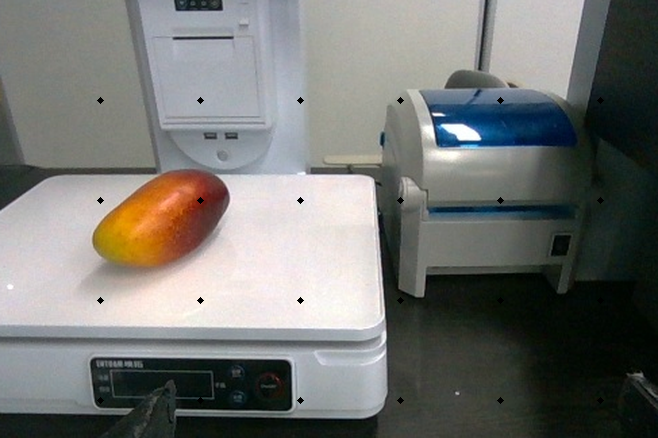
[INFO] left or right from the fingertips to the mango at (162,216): Left.
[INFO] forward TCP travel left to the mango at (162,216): 27.8cm.
